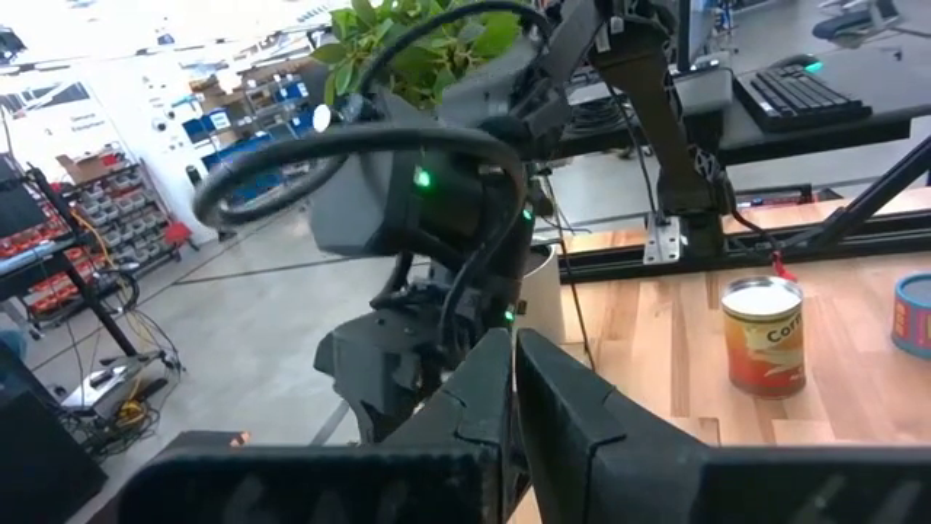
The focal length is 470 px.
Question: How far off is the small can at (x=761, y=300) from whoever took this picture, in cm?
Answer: 43.9 centimetres

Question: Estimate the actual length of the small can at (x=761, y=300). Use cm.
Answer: 11.8 centimetres

